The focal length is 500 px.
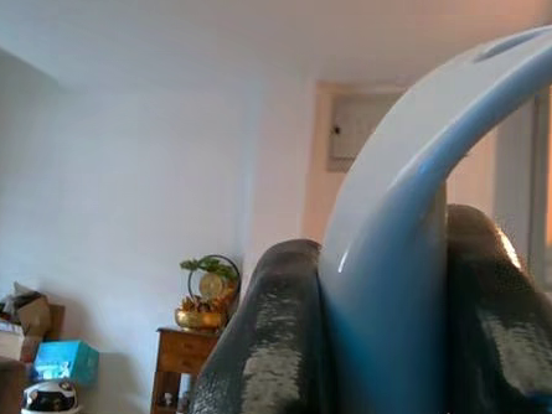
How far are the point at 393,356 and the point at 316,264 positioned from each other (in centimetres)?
1.8

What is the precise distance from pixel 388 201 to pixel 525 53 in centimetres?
2.6

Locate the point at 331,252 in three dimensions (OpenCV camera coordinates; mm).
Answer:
(8, 7, 75)

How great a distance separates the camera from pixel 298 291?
7.4cm

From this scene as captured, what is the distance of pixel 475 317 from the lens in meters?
0.063

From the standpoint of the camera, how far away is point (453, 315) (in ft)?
0.226

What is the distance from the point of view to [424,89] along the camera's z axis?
8.0cm

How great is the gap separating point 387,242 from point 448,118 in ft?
0.060

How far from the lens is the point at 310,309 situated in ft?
0.236

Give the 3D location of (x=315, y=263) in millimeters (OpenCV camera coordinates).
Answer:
(6, 9, 80)

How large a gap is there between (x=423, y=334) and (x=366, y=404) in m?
0.015

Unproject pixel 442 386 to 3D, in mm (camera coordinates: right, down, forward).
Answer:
(25, 27, 75)

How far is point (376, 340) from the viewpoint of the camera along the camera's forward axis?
0.234 feet

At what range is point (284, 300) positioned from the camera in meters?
0.072

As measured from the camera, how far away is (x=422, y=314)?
0.231 feet

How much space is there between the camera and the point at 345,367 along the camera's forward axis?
0.245 feet
